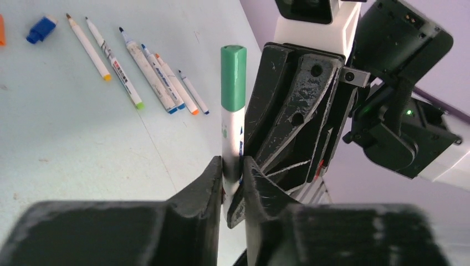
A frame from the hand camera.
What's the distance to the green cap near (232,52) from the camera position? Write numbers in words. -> four inches
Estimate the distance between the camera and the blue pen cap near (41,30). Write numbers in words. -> ten inches
